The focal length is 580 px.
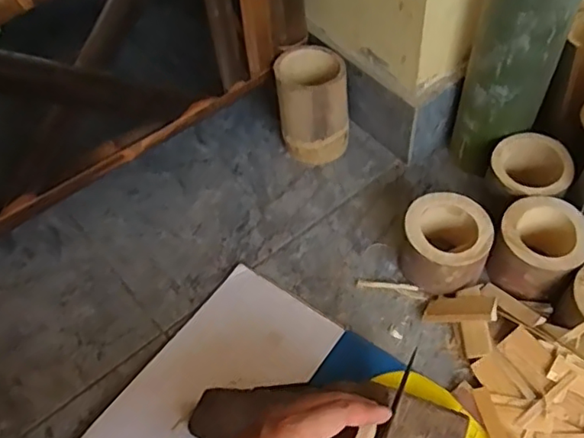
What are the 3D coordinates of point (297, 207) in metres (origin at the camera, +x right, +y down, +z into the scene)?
(0.007, -0.015, 0.724)

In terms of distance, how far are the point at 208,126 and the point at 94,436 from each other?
42.4 cm

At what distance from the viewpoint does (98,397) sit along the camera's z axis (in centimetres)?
59.4

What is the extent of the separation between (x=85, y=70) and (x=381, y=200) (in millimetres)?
366

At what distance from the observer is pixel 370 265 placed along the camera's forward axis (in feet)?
2.179

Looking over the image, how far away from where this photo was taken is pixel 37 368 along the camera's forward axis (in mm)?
620

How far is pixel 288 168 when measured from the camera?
760 mm

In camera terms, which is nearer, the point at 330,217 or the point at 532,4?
the point at 532,4

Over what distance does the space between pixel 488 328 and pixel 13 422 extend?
0.480 metres

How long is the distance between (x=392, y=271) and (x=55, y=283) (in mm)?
387

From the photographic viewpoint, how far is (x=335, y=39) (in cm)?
74.2

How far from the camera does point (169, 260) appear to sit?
68.8 centimetres

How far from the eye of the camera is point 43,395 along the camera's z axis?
60.1cm

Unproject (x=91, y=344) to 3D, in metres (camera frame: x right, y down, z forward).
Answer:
(-0.214, 0.135, 0.636)

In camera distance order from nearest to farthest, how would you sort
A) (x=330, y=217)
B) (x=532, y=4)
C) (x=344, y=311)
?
(x=532, y=4)
(x=344, y=311)
(x=330, y=217)

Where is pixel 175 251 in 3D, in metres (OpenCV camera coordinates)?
(-0.137, 0.038, 0.694)

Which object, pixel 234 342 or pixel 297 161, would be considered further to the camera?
pixel 297 161

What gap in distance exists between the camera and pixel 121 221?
0.722 meters

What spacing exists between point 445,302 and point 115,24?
17.21 inches

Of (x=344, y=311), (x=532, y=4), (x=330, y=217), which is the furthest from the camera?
(x=330, y=217)

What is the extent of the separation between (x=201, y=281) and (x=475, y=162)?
14.32 inches

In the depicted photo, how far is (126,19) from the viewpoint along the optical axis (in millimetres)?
576

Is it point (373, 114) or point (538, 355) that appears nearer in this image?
point (538, 355)
